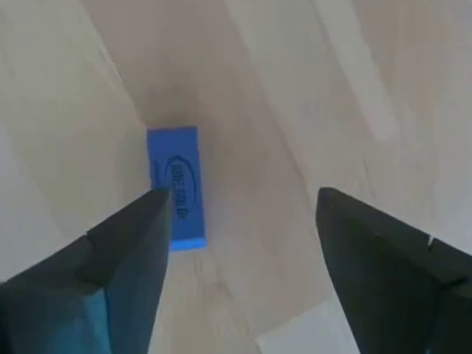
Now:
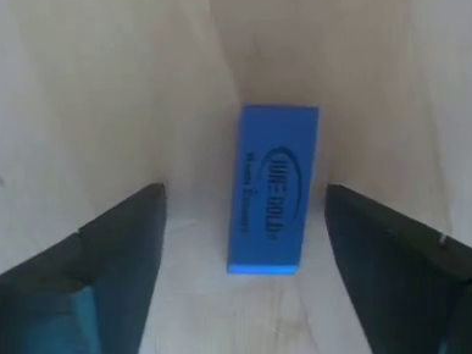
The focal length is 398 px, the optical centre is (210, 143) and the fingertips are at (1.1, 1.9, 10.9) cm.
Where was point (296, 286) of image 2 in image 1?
[211, 255]
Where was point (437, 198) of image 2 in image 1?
[295, 178]
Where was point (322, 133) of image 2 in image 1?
[202, 143]
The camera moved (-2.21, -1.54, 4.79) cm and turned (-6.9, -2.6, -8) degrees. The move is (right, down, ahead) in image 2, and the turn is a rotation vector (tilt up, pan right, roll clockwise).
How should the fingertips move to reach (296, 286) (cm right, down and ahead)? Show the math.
Match in image 1: (211, 255)
Lens distortion: small
Without the rotation = (211, 255) rotated by (6.9, 2.6, 8) degrees = (217, 205)
Parallax in y = 205 - 286 = -81 px
Pixels from centre = 205 - 143 = 62 px
Depth = (focal length × move down - pixels from centre × move ahead) / parallax = (398 × (-1.54) - 62 × 4.79) / (-81) = (-612.92 - 296.98) / (-81) = -909.9 / (-81) = 11.2 cm
Right of the camera = (x - centre x) × depth / focal length = (296 - 210) × 11.2 / 398 = 2.4 cm
Down from the camera = (y - centre y) × depth / focal length = (286 - 143) × 11.2 / 398 = 4.0 cm
Offset = (right, down, depth) - fingertips = (2.4, 4.0, 11.2) - (1.1, 1.9, 10.9) = (1.3, 2.1, 0.3) cm
Is that point where the fingertips would close? no
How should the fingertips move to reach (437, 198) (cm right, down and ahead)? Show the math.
Match in image 1: (295, 178)
Lens distortion: small
Without the rotation = (295, 178) rotated by (6.9, 2.6, 8) degrees = (311, 143)
Parallax in x = 311 - 437 = -126 px
Pixels from centre = 311 - 210 = 101 px
Depth = (focal length × move right - pixels from centre × move ahead) / parallax = (398 × (-2.21) - 101 × 4.79) / (-126) = (-879.58 - 483.79) / (-126) = -1363.37 / (-126) = 10.8 cm
Right of the camera = (x - centre x) × depth / focal length = (437 - 210) × 10.8 / 398 = 6.2 cm
Down from the camera = (y - centre y) × depth / focal length = (198 - 143) × 10.8 / 398 = 1.5 cm
Offset = (right, down, depth) - fingertips = (6.2, 1.5, 10.8) - (1.1, 1.9, 10.9) = (5.1, -0.4, -0.1) cm
Is that point where the fingertips would close? no
